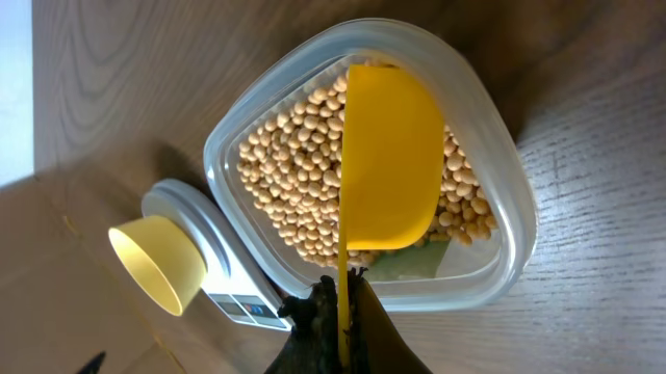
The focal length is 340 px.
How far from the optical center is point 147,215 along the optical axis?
0.398 meters

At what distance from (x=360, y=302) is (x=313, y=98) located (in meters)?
0.110

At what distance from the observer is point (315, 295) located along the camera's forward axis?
8.8 cm

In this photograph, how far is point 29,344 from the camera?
85.2 centimetres

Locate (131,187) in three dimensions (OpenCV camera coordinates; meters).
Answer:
(-0.298, 0.004, 0.505)

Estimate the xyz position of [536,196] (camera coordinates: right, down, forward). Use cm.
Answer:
(10.4, 0.6, 16.9)

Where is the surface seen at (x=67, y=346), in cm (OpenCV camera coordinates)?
(-70.3, 43.3, 89.5)

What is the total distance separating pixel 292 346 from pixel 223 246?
1.040 ft

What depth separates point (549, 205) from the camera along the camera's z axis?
0.547 ft

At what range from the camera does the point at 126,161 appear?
46.9 centimetres

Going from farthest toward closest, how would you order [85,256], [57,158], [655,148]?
[85,256], [57,158], [655,148]

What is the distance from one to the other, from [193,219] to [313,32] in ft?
0.776

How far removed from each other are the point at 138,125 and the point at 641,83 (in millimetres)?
429

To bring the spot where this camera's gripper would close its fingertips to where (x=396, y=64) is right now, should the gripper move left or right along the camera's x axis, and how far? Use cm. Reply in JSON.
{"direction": "right", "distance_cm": 2.1}

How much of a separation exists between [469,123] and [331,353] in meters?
0.074

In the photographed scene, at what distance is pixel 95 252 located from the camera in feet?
3.128

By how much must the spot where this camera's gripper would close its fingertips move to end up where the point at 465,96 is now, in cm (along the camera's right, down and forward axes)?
(3.9, -6.1, 0.2)

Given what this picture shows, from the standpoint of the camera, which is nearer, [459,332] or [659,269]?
[659,269]

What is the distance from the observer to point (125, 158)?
0.465 meters

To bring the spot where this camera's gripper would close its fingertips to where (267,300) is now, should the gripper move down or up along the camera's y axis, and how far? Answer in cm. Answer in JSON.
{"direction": "down", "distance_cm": 9.3}

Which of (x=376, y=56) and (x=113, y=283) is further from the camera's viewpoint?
(x=113, y=283)

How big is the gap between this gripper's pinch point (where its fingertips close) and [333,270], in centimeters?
10.9

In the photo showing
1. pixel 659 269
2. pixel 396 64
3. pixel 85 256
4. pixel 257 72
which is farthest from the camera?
pixel 85 256

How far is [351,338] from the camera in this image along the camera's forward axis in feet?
0.221

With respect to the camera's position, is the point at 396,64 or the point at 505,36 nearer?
the point at 396,64

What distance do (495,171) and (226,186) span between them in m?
0.151

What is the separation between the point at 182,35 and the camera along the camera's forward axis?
267mm
